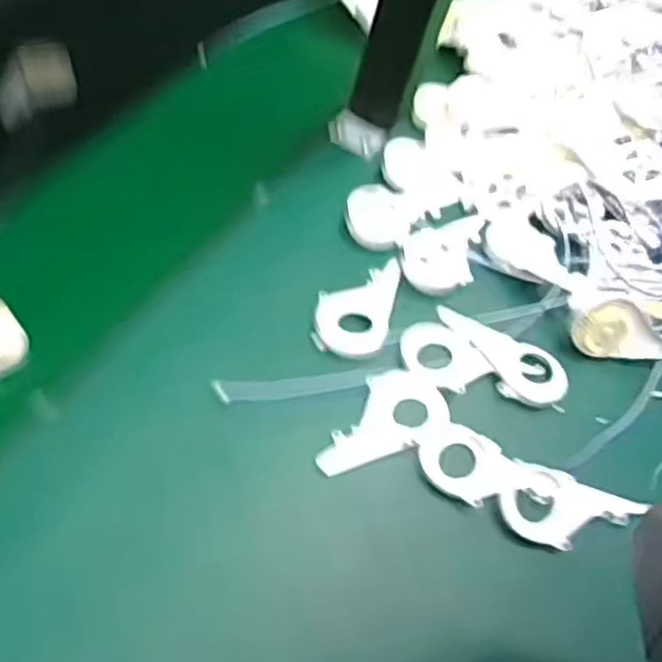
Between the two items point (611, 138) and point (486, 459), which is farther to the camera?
point (611, 138)

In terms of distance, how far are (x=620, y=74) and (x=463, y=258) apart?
0.241 metres

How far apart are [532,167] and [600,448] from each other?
23.3 centimetres

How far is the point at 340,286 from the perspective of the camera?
0.498m

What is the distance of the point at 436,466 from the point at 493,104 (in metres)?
0.346

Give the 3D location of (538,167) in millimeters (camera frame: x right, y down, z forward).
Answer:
(157, -122, 579)

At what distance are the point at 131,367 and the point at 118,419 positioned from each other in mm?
38

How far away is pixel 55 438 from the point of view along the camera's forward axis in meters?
0.448

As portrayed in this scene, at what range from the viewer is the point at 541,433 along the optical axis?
0.470 metres

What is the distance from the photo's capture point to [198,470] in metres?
0.482

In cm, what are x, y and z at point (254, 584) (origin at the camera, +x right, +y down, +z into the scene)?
(-5.5, 18.2, 47.1)

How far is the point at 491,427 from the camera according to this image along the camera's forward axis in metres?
0.463

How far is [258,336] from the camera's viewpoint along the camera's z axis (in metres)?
0.500

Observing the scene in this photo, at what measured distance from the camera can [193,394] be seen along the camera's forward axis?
48.8cm

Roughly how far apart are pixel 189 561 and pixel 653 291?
1.262 ft

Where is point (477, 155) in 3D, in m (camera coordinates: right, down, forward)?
(0.114, -0.138, 0.598)

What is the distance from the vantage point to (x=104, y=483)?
461mm

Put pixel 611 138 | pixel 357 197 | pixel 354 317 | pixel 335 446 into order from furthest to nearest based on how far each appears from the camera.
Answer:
pixel 611 138
pixel 357 197
pixel 354 317
pixel 335 446

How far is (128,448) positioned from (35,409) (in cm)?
6.9

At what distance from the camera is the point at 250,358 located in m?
0.497

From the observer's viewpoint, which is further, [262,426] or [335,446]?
[262,426]

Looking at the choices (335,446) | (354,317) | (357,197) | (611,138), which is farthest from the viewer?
(611,138)
